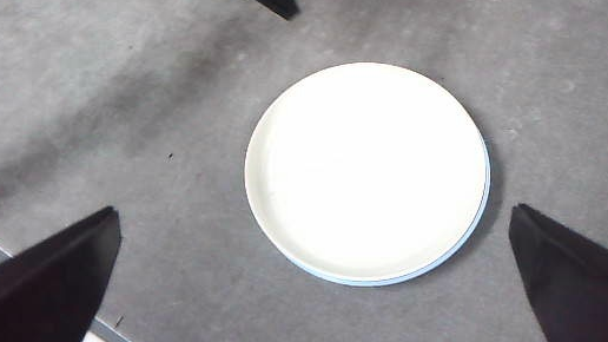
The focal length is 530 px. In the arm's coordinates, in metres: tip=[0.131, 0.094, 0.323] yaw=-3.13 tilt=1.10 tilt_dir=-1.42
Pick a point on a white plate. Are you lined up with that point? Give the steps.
White plate: pixel (363, 168)
Spot straight below the gripper: below the image
Offset right in the image ≈ -0.032 m
Offset up in the image ≈ 0.201 m
Image right, in the arm's axes = (cos(yaw), sin(yaw)) = (cos(-3.13), sin(-3.13)) = (-1.000, -0.012)
Image up, in the arm's axes = (-sin(yaw), cos(yaw)) = (0.012, -1.000)
Move = offset right × image right + offset up × image up = -0.032 × (-1.000, -0.012) + 0.201 × (0.012, -1.000) = (0.034, -0.201) m
New position = tip + move = (0.131, 0.094) + (0.034, -0.201) = (0.165, -0.107) m
Length of the move = √(0.034² + (-0.201)²) = 0.204 m
Lined up (within 0.02 m)? 0.204 ≥ 0.02, so no
